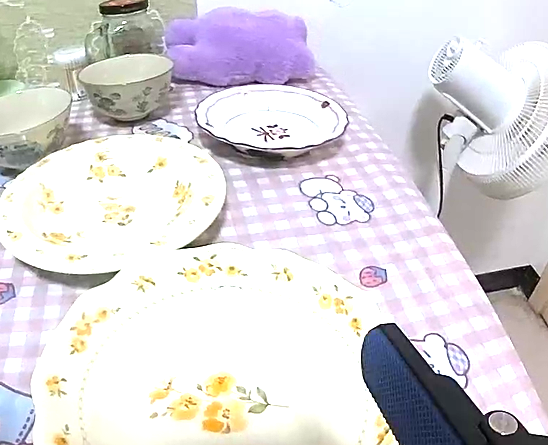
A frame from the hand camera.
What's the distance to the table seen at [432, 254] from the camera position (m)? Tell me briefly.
Around 0.374 metres.

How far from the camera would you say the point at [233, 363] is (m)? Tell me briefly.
I'd say 0.272 metres.

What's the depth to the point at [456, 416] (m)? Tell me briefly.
About 0.079 metres from the camera.

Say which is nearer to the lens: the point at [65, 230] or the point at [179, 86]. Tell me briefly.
The point at [65, 230] is in front.

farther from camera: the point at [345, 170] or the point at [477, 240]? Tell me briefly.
My answer is the point at [477, 240].

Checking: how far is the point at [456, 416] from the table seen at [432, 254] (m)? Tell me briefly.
Best guess: 0.313 metres.

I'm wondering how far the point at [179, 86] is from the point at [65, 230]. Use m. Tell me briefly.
Estimated: 0.359 metres.

